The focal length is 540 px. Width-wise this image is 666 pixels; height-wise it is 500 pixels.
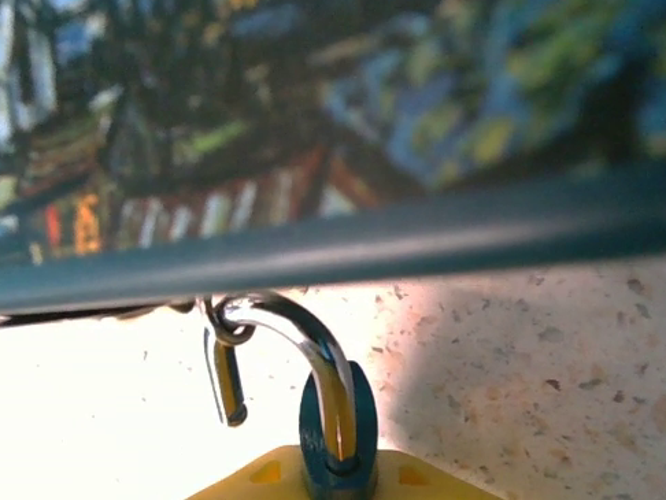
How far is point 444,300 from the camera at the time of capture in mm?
98

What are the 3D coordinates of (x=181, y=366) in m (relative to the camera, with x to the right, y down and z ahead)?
(-0.039, 0.030, 0.137)

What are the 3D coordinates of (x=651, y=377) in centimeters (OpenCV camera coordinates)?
(4.8, 1.9, 7.9)

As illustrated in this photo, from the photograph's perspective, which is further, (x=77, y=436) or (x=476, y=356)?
(x=77, y=436)

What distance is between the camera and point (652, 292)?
3.14 inches

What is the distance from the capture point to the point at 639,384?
0.080 m

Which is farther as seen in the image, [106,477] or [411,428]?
[106,477]

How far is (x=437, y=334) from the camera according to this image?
0.099m

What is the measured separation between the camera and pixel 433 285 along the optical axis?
0.099m

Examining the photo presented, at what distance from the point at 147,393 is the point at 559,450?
0.106 m

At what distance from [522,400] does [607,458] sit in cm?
1.5

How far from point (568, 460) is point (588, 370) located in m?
0.016

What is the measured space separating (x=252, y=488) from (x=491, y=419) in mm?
44

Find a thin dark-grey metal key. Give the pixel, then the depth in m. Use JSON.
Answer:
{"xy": [339, 473], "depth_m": 0.071}

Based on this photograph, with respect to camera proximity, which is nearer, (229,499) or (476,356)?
(229,499)

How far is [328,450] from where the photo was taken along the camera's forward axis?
7.2cm

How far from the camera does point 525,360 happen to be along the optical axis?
0.090 meters

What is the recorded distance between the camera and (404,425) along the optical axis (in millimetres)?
102
